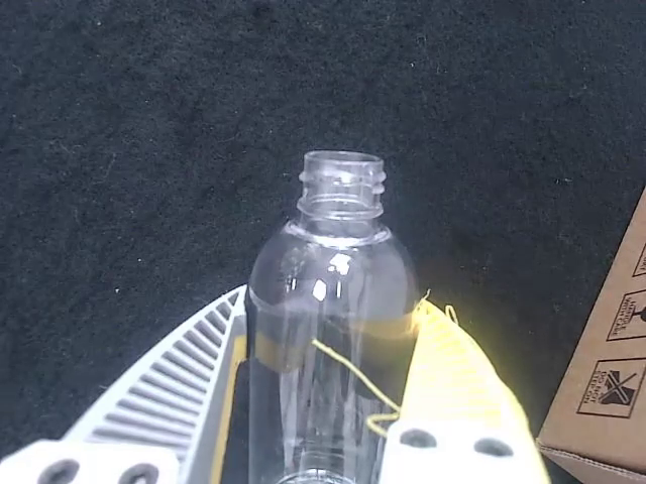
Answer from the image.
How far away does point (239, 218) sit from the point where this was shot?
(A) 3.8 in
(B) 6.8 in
(B)
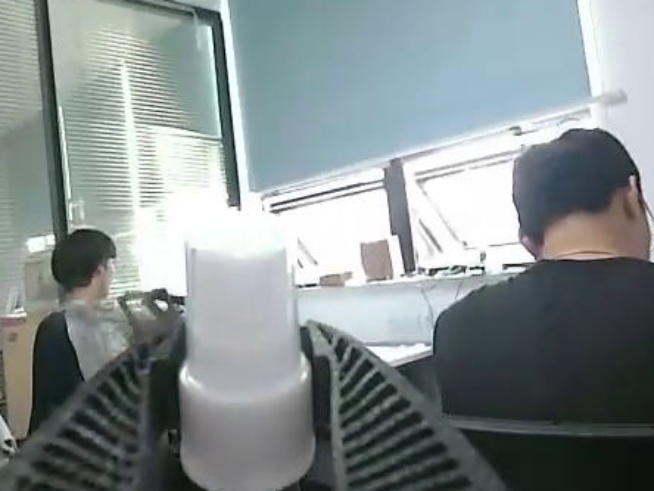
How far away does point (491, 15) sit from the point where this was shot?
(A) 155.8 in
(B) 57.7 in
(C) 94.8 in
(C)
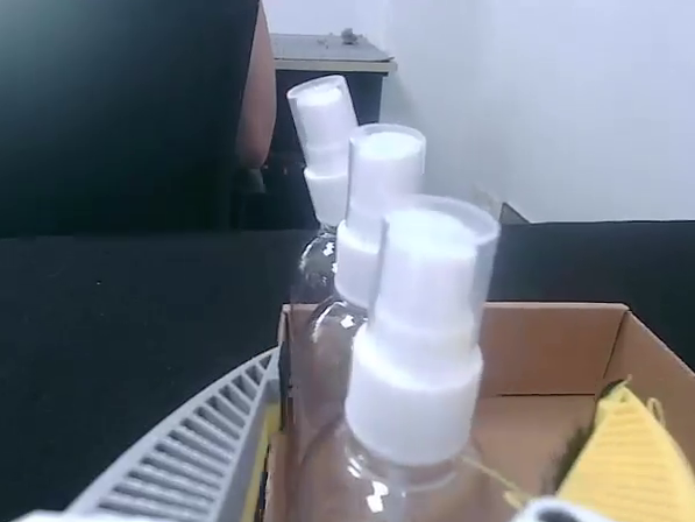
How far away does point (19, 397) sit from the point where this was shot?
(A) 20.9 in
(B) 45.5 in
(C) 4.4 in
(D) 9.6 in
(D)
